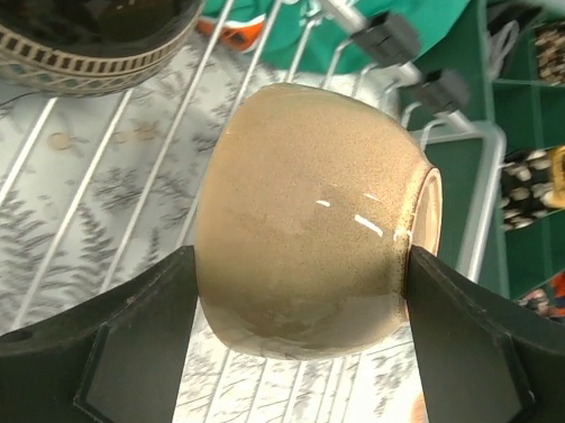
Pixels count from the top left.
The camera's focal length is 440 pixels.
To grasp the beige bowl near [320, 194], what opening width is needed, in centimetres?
That'd be about 6.8 cm.
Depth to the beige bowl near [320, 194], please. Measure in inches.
Its depth is about 5.4 in.
